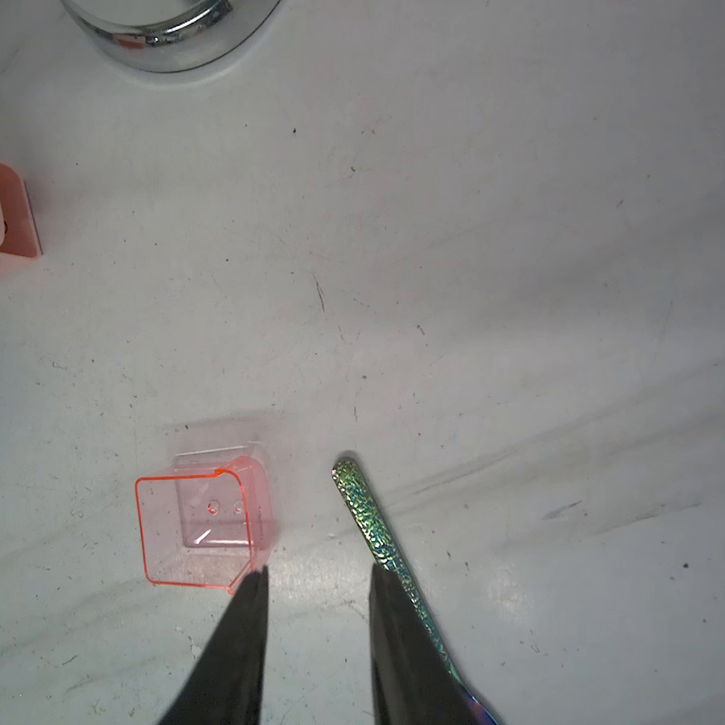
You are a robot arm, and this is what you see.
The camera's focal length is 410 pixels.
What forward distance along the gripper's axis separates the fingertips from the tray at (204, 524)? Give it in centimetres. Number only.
10.3
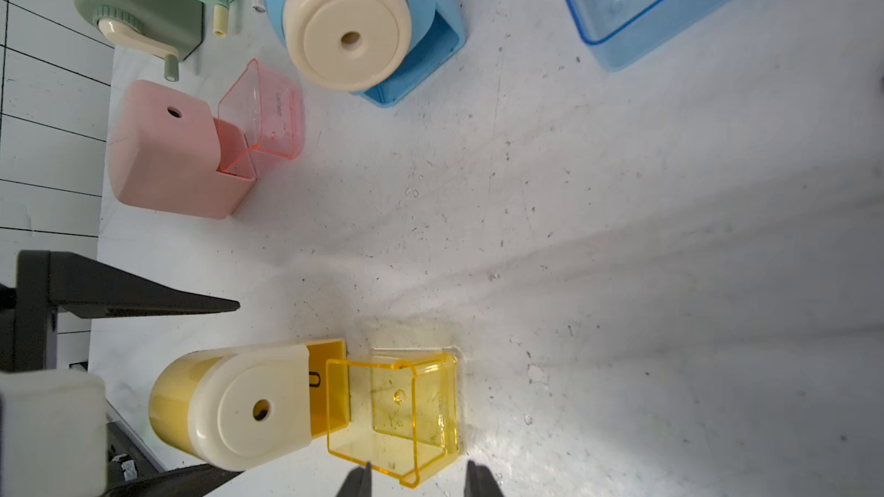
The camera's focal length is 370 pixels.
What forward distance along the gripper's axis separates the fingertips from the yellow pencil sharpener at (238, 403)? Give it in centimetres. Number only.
5.2
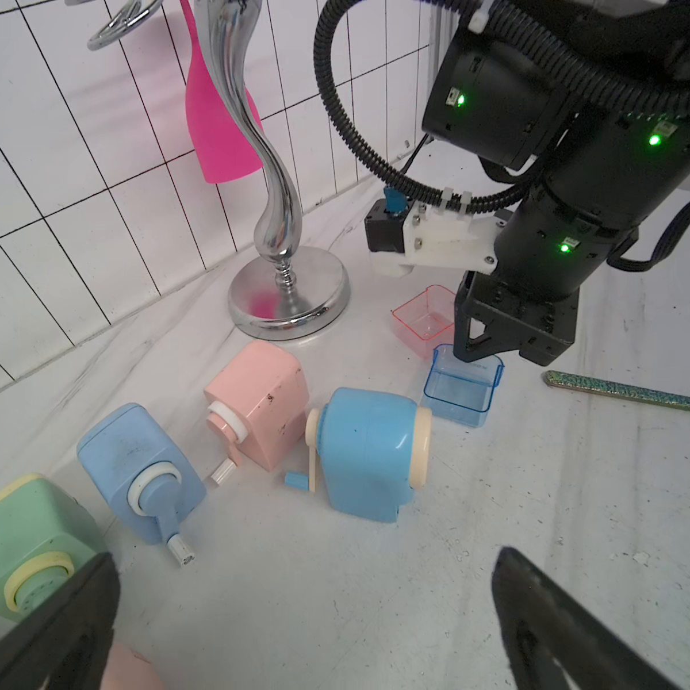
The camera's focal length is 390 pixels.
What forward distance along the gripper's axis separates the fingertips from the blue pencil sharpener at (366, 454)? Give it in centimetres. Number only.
11.4
